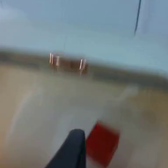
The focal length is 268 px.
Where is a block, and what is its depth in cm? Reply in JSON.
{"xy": [102, 143], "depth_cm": 49.7}
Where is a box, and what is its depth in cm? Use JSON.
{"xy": [80, 107], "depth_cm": 57.4}
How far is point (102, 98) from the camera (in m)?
0.585
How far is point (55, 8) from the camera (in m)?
0.658
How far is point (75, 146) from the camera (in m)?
0.096
